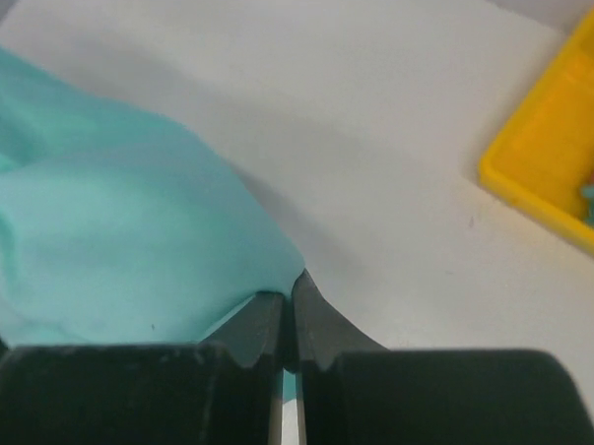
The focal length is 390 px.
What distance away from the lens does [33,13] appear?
2.083ft

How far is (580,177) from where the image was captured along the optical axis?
470 millimetres

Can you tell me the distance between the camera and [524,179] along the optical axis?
480 millimetres

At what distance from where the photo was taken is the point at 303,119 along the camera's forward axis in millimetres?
534

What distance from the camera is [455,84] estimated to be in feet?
1.695

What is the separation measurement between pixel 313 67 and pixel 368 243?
0.860 ft

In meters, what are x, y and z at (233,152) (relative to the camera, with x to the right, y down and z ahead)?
(-0.088, -0.098, 0.536)

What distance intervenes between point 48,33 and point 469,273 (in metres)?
0.736

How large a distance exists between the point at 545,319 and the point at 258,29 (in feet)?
1.783

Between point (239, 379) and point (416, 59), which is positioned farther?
point (416, 59)

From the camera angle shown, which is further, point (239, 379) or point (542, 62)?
point (542, 62)

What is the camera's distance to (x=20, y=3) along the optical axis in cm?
64.4

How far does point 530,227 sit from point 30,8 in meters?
0.837

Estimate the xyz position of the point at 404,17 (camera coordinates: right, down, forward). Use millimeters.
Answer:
(151, -290, 543)

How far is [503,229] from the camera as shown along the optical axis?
47.2 centimetres

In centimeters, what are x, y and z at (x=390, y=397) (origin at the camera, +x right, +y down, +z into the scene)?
(0.8, 1.4, 3.1)

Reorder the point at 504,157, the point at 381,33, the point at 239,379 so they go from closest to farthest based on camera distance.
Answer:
the point at 239,379 < the point at 504,157 < the point at 381,33

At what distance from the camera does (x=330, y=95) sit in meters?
0.536

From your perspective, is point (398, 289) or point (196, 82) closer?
point (398, 289)

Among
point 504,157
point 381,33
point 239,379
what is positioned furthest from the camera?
point 381,33

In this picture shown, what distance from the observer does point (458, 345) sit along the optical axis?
0.452 m

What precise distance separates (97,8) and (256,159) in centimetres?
38.5

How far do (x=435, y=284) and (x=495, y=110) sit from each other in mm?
241
